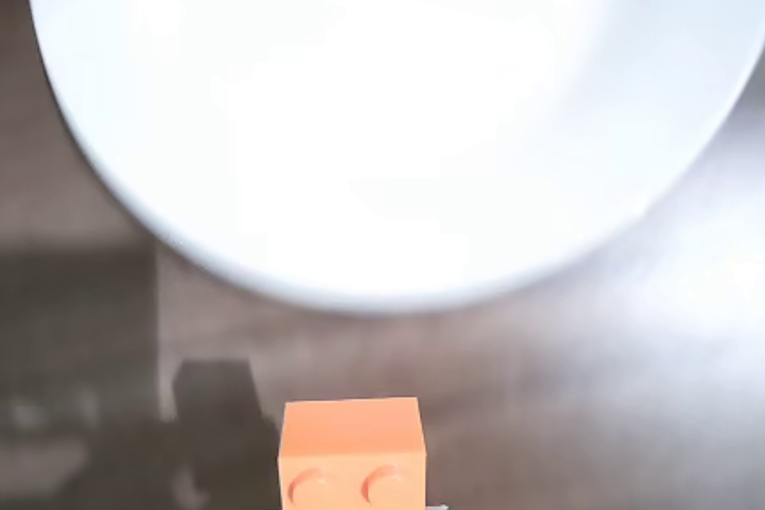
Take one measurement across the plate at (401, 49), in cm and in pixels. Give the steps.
Actual span ≈ 18.0 cm
Edge pixels: (47, 72), (751, 72)
Apparent span = 751 - 47 = 704 px
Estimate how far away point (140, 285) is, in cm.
19.3
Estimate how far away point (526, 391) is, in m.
0.17
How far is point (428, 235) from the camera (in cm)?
15.8
